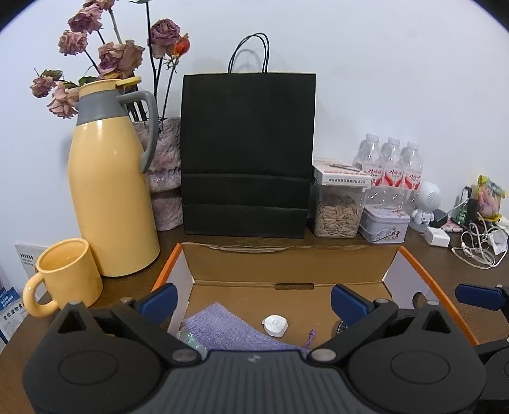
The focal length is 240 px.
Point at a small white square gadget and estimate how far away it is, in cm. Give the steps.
Location: (275, 325)
Edge pixels: (263, 319), (286, 331)
Apparent size = sqrt((286 - 263)^2 + (331 - 319)^2) = 26 px
Physical size: about 3.1 cm
Distance = focal length * physical size / apparent size = 240 * 3.1 / 26 = 28.6 cm
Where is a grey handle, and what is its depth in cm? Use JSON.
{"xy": [152, 125], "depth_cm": 28.8}
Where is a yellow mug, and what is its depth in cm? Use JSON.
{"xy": [65, 280], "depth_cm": 23.7}
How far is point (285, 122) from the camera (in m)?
0.393
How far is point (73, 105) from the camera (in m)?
0.279
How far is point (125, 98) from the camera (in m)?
0.271
